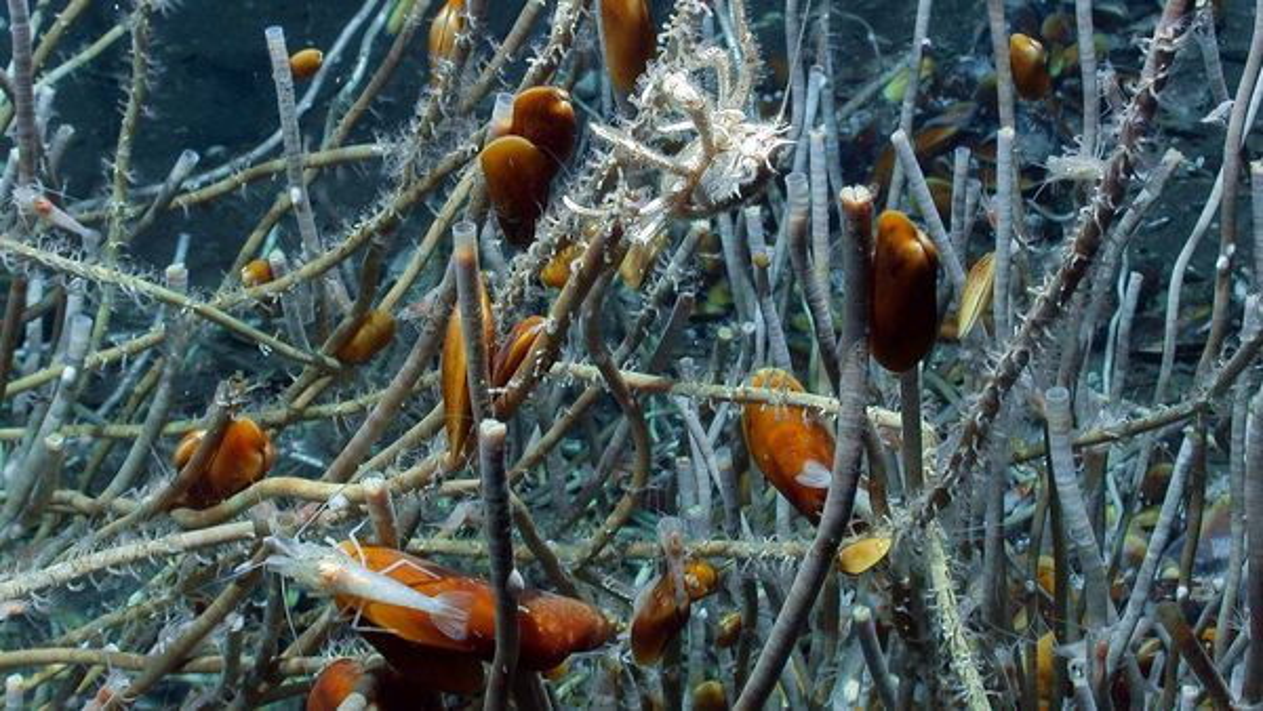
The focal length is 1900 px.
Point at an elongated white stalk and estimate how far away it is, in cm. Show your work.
Position in the image: (297, 160)
Opposite edges: (268, 28), (342, 312)
Apparent span = √((342 - 268)² + (312 - 28)²) = 293 px
Actual span ≈ 11.3 cm
Depth = focal length × actual span / apparent span = 1900 × 11.3 / 293 = 73.3 cm
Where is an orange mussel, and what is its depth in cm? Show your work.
Position in the image: (478, 642)
Opposite edges: (335, 598), (607, 640)
Apparent span = √((607 - 335)² + (640 - 598)²) = 275 px
Actual span ≈ 7.5 cm
Depth = focal length × actual span / apparent span = 1900 × 7.5 / 275 = 51.8 cm
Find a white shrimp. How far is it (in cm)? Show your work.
Position in the image: (365, 583)
Opposite edges: (268, 539), (468, 619)
Apparent span = √((468 - 268)² + (619 - 539)²) = 215 px
Actual span ≈ 5.8 cm
Depth = focal length × actual span / apparent span = 1900 × 5.8 / 215 = 51.3 cm
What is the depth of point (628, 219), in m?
0.504
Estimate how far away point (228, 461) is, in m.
0.646
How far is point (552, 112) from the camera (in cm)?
57.3
